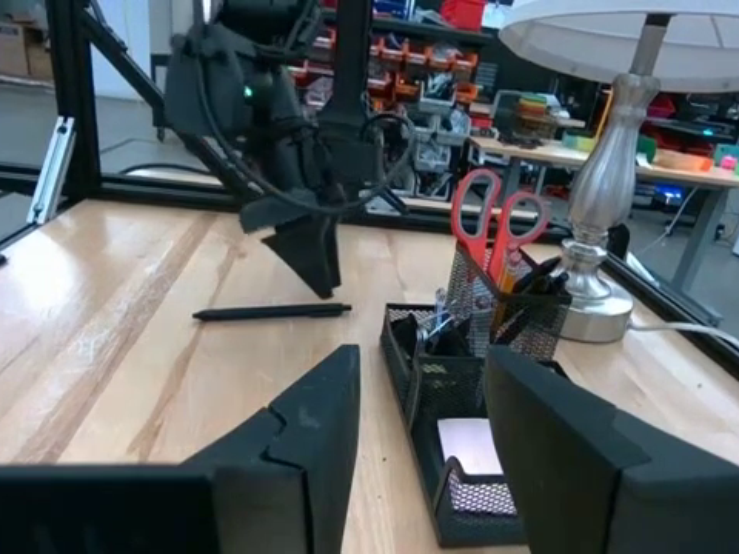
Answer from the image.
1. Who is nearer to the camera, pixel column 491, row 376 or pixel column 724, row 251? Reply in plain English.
From the camera's viewpoint, the closer of pixel column 491, row 376 and pixel column 724, row 251 is pixel column 491, row 376.
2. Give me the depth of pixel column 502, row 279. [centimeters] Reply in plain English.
The picture puts pixel column 502, row 279 at a depth of 38.9 centimetres.
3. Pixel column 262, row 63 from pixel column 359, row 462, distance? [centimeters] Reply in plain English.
A straight line from pixel column 262, row 63 to pixel column 359, row 462 would be 30.5 centimetres long.
